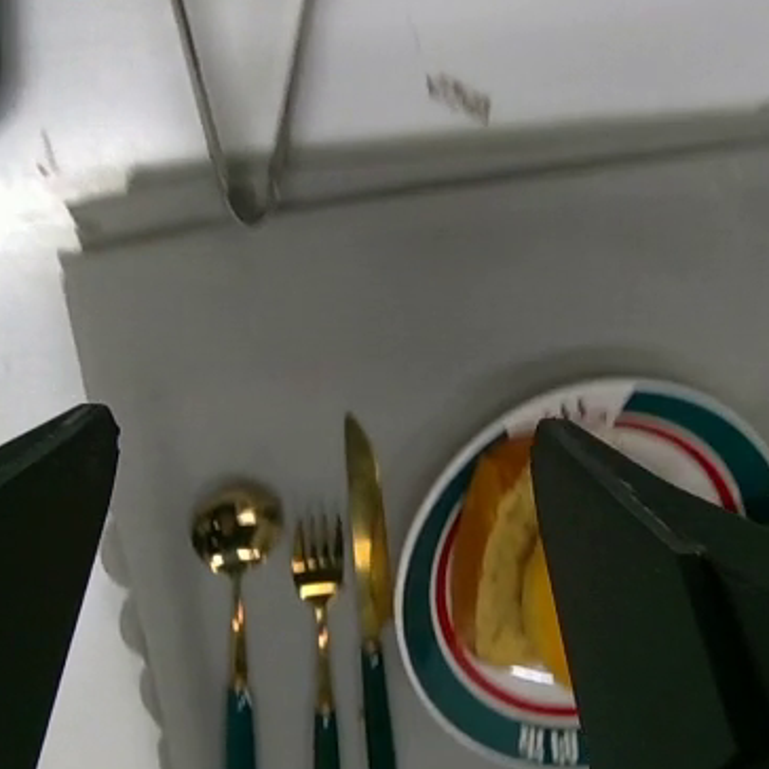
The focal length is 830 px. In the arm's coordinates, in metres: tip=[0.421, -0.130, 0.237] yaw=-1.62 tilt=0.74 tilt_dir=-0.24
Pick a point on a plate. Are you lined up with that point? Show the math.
Plate: pixel (514, 717)
Where the gripper would land, going straight down: (255, 298)
Offset right in the image ~ 0.125 m
Offset up in the image ~ -0.210 m
Image right, in the arm's axes = (cos(yaw), sin(yaw)) = (cos(-1.62), sin(-1.62)) = (-0.049, -0.999)
Image up, in the arm's axes = (-sin(yaw), cos(yaw)) = (0.999, -0.049)
Move = offset right * image right + offset up * image up = 0.125 * (-0.049, -0.999) + (-0.210) * (0.999, -0.049) = (-0.216, -0.115) m
Goal = tip + move = (0.421, -0.130) + (-0.216, -0.115) = (0.205, -0.245) m
Length of the move = sqrt((-0.216)**2 + (-0.115)**2) = 0.245 m
Lined up (within 0.02 m)? 0.245 >= 0.02, so no
